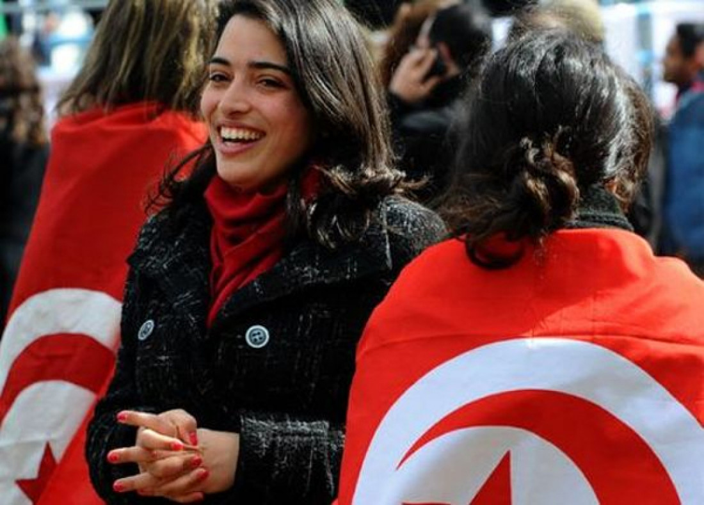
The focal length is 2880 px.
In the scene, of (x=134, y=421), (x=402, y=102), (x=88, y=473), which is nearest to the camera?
(x=134, y=421)

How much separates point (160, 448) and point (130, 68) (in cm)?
229

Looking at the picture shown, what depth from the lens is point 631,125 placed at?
4906 mm

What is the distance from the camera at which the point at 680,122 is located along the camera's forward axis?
492 inches

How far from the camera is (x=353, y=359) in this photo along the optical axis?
5.34m

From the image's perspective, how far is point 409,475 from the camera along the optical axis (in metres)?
4.48

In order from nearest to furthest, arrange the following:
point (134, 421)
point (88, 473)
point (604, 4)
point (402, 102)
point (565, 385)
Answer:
point (565, 385), point (134, 421), point (88, 473), point (402, 102), point (604, 4)

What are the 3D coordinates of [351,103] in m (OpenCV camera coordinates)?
(0.00, -0.29, 5.61)

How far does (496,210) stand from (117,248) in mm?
2928

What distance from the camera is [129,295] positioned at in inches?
232

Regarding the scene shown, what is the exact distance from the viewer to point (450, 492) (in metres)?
4.44

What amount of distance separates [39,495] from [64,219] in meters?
0.70

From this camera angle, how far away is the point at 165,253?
5.70 m

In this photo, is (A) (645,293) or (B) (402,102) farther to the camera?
(B) (402,102)

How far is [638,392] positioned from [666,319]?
4.7 inches

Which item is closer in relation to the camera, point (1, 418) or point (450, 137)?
point (450, 137)

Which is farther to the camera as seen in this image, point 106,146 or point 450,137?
point 106,146

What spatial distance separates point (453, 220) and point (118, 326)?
2580 millimetres

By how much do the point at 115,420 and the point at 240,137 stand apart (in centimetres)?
61

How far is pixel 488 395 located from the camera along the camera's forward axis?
14.5 feet

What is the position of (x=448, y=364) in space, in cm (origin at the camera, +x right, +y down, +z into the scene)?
(15, 17, 449)

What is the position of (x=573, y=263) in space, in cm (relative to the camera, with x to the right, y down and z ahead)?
(34, 2, 445)

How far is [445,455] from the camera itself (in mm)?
4441
